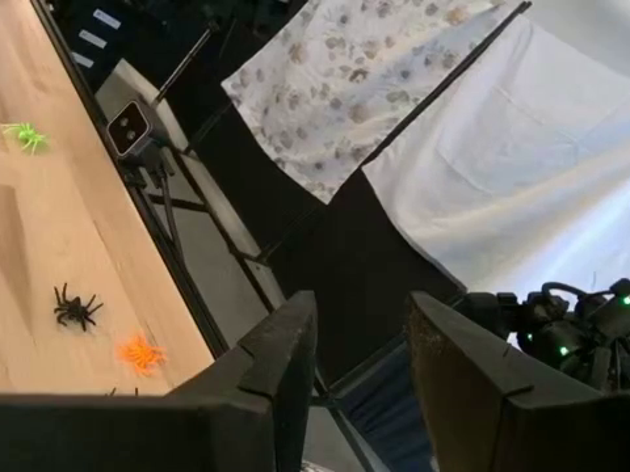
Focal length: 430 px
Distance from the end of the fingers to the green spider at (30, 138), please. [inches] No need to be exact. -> 14
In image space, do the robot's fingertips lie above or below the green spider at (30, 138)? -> below
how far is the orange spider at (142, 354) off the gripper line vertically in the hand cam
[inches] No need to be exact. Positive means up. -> -4
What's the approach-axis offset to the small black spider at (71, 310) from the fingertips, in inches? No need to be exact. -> 5
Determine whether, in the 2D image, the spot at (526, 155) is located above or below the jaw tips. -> above
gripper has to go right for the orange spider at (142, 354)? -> no
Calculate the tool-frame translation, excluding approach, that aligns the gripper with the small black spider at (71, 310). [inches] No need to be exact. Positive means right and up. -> (-7, -3)
